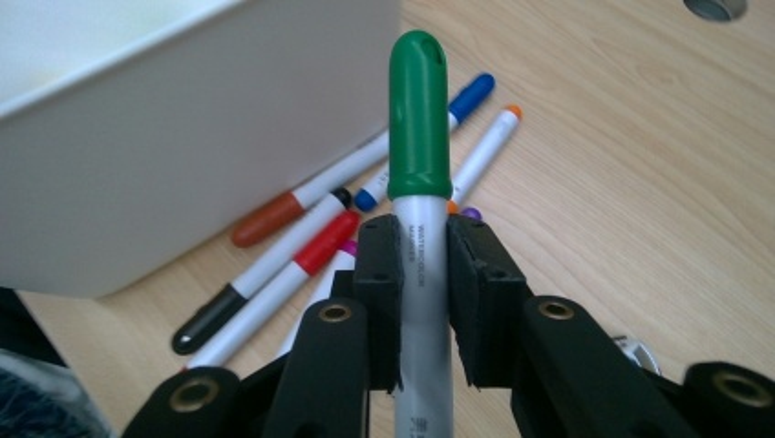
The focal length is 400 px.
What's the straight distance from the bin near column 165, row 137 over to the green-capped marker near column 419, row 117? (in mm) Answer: Just about 107 mm.
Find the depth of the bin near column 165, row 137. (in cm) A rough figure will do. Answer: The depth is 16 cm.
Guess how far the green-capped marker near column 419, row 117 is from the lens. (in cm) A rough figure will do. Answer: Estimated at 11 cm.
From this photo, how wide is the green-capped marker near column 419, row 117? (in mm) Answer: roughly 17 mm
